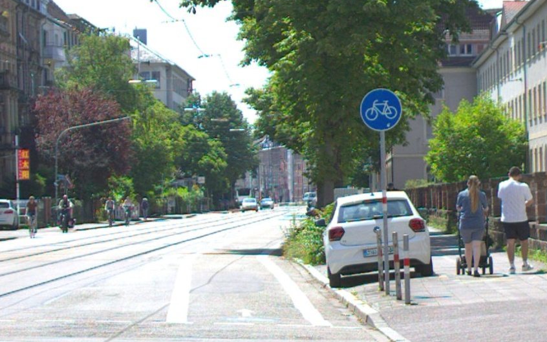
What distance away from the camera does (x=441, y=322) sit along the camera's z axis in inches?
1029

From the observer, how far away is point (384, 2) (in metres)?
51.1

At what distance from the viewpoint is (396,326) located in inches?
1040

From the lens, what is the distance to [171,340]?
76.1 feet

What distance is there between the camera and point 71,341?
22805 mm

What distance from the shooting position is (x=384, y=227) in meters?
35.5
